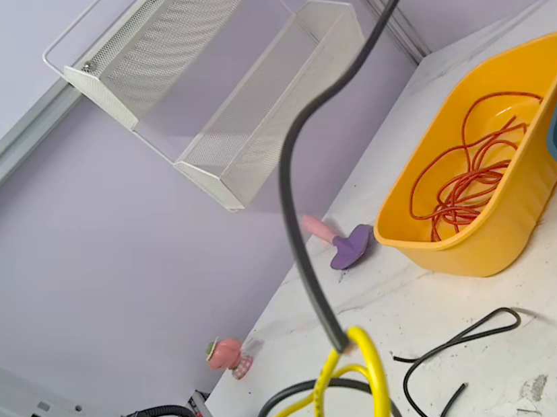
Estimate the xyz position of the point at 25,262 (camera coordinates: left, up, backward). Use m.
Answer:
(0.324, -0.070, -0.689)

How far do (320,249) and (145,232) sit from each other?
0.860 ft

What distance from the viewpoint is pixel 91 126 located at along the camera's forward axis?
71.8cm

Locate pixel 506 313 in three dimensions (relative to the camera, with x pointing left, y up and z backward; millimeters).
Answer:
(-182, -78, -330)

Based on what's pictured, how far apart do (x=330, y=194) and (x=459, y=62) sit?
1.019 ft

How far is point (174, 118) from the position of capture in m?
0.749

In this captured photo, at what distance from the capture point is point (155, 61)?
25.13 inches

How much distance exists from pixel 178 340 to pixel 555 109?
0.624 meters

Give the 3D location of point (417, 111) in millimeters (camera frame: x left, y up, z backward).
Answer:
(-235, 151, -729)

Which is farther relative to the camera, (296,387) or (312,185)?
(312,185)

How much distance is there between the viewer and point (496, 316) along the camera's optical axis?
0.338 m

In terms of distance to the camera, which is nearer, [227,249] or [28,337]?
[28,337]

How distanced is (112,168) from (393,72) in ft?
1.749

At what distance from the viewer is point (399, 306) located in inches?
17.91

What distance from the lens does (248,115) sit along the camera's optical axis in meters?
0.761

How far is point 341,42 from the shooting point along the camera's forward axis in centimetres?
68.8

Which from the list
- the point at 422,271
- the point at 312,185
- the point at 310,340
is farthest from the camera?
the point at 312,185

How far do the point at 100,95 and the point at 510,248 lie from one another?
1.747ft

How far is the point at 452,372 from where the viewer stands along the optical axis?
0.340 m

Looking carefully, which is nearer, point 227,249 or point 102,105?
point 102,105

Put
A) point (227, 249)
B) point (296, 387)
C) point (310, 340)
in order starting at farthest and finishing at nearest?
point (227, 249) > point (310, 340) > point (296, 387)

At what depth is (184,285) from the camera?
75.6cm

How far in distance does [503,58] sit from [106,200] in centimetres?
56.7
